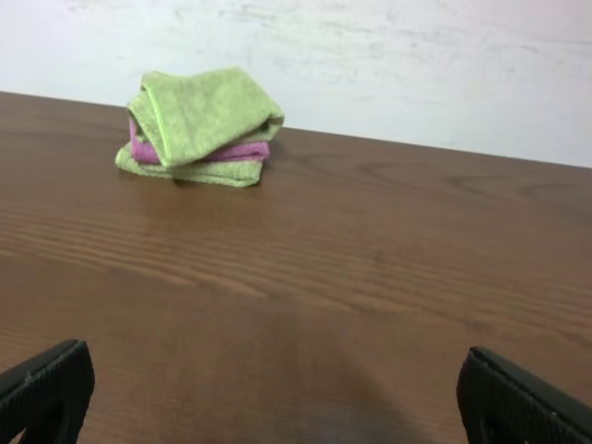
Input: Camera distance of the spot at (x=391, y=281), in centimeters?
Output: Approximately 36.4 cm.
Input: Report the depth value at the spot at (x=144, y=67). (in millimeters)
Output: 621 mm or so.
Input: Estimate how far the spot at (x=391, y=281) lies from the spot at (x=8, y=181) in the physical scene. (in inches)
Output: 16.7 in
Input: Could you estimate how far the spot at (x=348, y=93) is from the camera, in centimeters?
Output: It's 61.7 cm away.
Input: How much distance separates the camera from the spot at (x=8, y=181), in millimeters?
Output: It's roughly 428 mm from the lens.
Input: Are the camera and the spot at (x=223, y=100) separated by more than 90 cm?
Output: No
